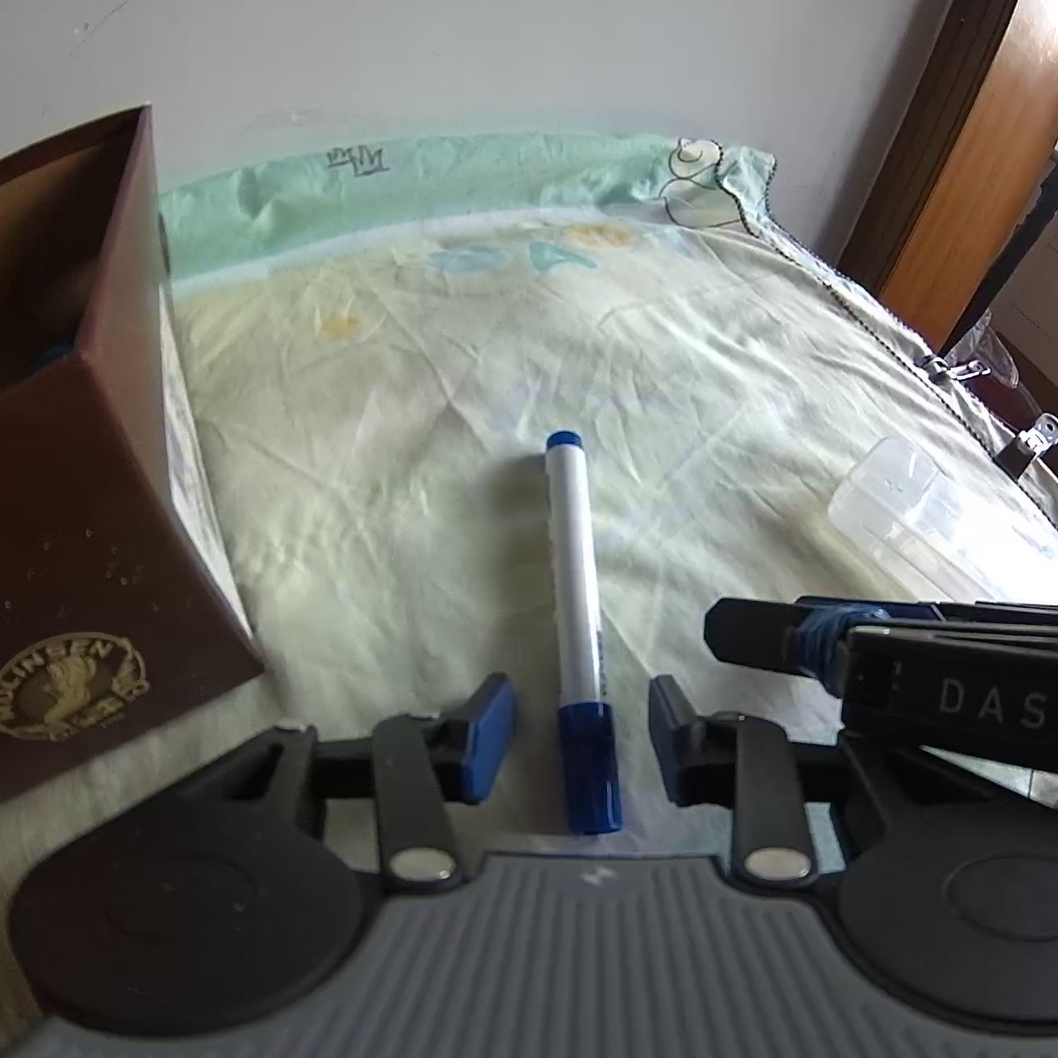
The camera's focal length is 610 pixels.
Q1. Let me know the depth of the brown box. (in millimeters) Roughly is fine.
A1. about 84mm

Q2. Let me know the depth of the blue cap at x=585, y=725. (in millimeters) Roughly is fine.
A2. about 152mm

Q3. I'm about to grab the blue cap at x=585, y=725. How wide is it (millimeters)? Roughly is fine.
A3. about 14mm

